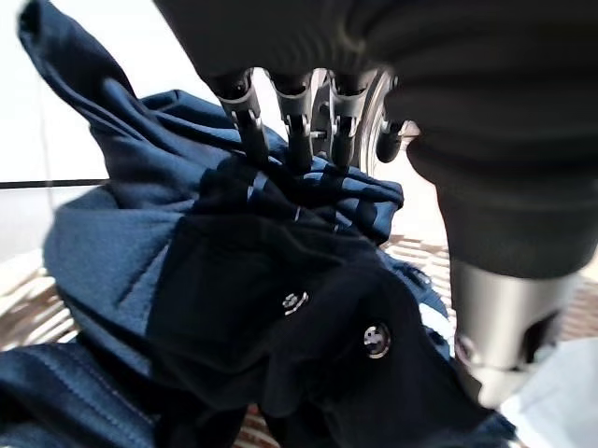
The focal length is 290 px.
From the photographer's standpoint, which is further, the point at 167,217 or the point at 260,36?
the point at 167,217

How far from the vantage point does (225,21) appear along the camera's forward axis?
6.7cm

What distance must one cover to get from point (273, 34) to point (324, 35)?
0.01 m

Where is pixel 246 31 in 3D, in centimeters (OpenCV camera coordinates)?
(-1.4, -4.9, 6.9)

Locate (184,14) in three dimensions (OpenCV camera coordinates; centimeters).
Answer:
(-2.7, -5.1, 6.6)

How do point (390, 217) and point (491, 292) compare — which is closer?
point (491, 292)

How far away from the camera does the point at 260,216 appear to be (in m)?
0.12

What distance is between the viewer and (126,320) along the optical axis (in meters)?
0.11

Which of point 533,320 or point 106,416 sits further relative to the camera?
point 106,416

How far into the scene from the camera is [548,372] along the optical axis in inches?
6.78

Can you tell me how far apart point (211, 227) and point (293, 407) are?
7.3 cm

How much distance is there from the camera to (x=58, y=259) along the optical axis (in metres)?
0.12

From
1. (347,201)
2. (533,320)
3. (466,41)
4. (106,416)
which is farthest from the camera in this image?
(347,201)

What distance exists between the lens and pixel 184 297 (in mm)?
109

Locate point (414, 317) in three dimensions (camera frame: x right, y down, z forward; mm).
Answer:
(35, 25, 95)

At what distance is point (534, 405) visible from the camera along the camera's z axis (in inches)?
6.14

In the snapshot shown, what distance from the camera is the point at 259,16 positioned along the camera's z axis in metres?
0.06

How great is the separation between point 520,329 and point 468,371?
20 millimetres

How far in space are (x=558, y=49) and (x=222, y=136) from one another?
146 mm

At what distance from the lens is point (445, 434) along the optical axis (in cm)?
8.2

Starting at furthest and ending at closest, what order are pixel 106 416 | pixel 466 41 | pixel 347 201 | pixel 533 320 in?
pixel 347 201
pixel 106 416
pixel 533 320
pixel 466 41

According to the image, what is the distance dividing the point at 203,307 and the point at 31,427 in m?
0.07

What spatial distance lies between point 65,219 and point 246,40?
10.5 cm
